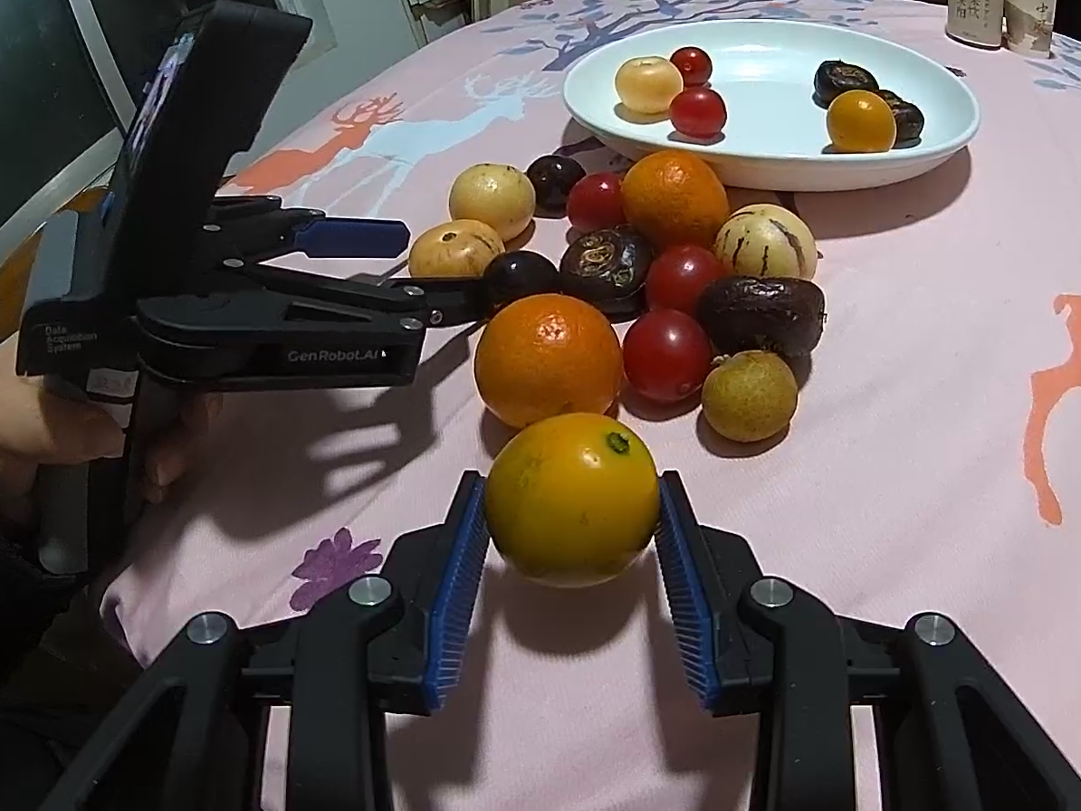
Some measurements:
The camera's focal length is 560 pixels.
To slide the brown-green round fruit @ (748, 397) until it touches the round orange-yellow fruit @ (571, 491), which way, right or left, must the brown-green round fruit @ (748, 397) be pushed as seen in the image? left
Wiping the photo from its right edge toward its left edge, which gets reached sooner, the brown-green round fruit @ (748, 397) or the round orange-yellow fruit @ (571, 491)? the brown-green round fruit
